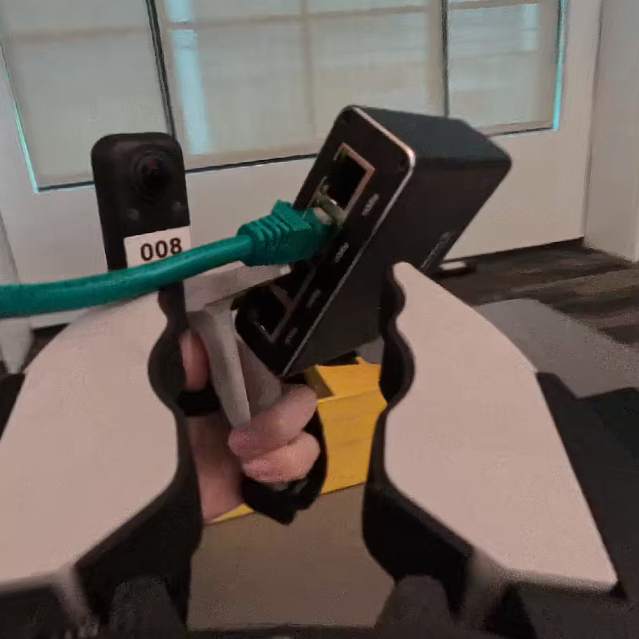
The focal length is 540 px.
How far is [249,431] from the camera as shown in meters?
0.23

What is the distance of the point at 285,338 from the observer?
168 millimetres

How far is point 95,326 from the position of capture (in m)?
0.10

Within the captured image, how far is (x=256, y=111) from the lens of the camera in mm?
2805

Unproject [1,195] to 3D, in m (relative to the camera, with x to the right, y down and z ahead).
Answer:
(-1.565, -0.618, 2.528)

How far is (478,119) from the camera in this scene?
317.3 centimetres

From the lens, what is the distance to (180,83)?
2656 mm

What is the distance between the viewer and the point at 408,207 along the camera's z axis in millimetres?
144

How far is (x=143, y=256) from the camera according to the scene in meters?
0.27

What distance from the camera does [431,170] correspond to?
0.14 m
